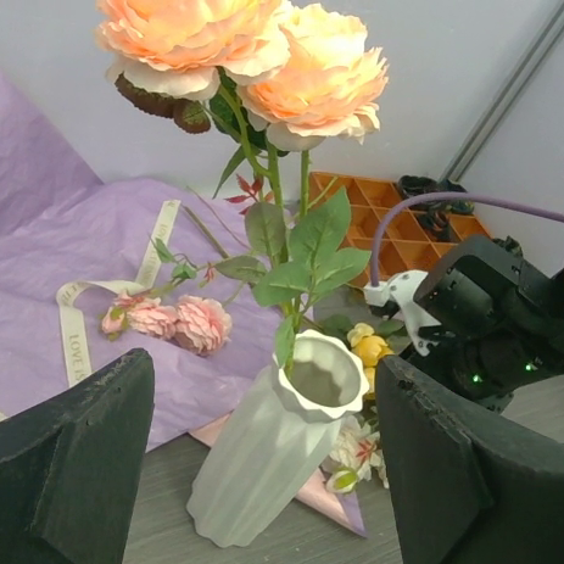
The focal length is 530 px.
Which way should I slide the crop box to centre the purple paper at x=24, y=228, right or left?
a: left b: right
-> a: left
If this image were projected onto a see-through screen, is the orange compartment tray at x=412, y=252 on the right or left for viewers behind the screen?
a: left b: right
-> a: left
